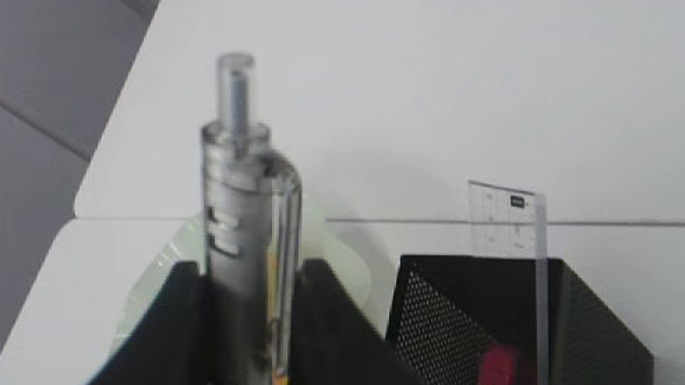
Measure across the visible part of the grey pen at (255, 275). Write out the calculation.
True span: about 1.4 cm
Endpoints: (209, 275), (293, 275)
Apparent span = 293 - 209 = 84 px
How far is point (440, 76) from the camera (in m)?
0.496
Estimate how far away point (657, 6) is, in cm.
41.0
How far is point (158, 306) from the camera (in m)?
0.097
